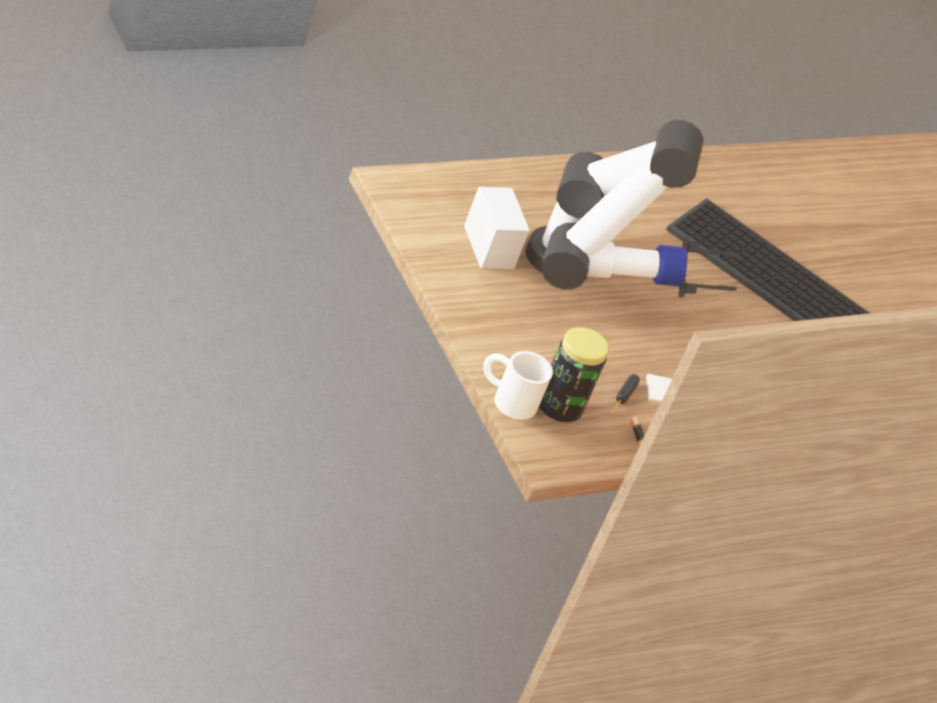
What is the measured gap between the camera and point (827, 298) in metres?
4.163

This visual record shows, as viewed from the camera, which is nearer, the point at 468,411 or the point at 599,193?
the point at 599,193

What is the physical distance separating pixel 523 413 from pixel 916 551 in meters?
0.676

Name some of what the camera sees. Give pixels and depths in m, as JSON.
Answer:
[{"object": "battery", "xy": [637, 429], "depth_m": 3.786}, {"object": "box", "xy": [496, 228], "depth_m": 3.927}]

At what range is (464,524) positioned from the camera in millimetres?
4623

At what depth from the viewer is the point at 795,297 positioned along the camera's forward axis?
13.585 feet

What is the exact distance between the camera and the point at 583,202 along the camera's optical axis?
3.917 metres

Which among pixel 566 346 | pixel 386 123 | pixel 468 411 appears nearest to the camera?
pixel 566 346

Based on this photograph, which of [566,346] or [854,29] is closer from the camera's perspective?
[566,346]

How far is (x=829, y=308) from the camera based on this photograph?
414.5 cm

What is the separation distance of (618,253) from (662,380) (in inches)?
8.68

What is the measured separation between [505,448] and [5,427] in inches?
46.92

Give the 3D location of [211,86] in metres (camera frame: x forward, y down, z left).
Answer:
(5.382, -0.591, 0.573)

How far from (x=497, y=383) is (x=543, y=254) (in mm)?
330

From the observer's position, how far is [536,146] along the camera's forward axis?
18.261 ft

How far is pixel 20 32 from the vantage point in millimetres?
5327

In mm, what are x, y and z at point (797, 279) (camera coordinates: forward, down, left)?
(4178, -124, -570)

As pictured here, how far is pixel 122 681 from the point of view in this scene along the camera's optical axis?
13.520ft
